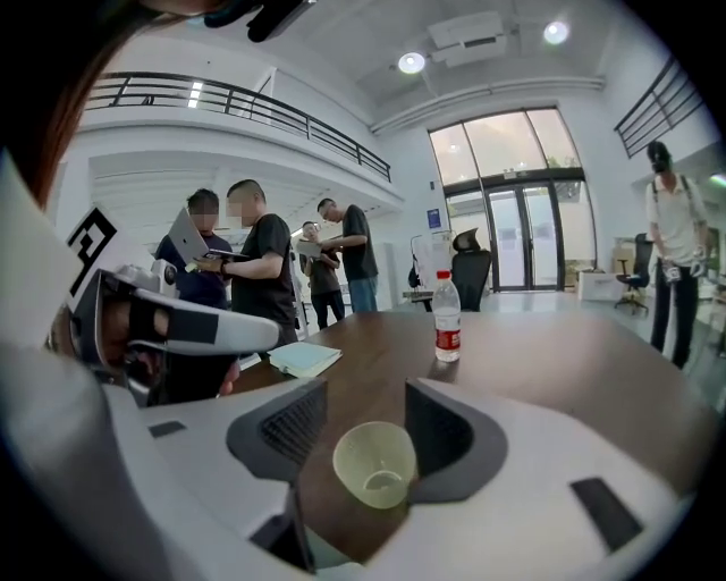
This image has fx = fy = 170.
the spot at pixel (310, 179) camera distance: 81.1 inches.
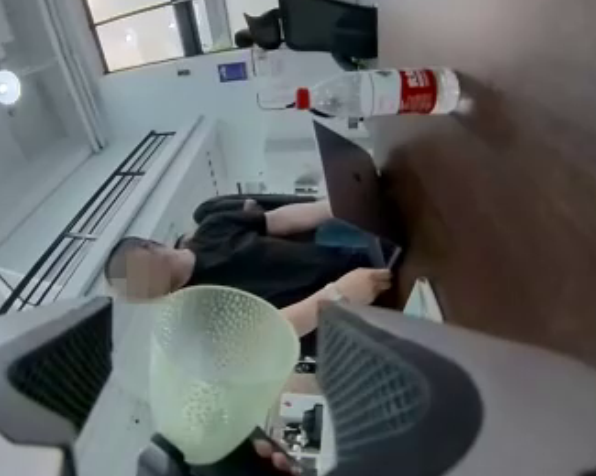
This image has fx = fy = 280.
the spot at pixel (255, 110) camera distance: 155.6 inches.
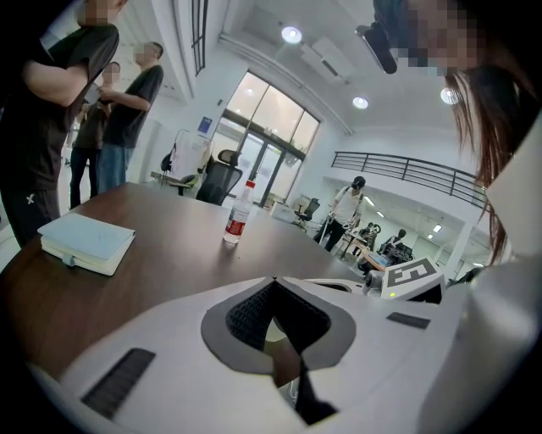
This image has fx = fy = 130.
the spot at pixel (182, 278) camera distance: 9.0 inches.
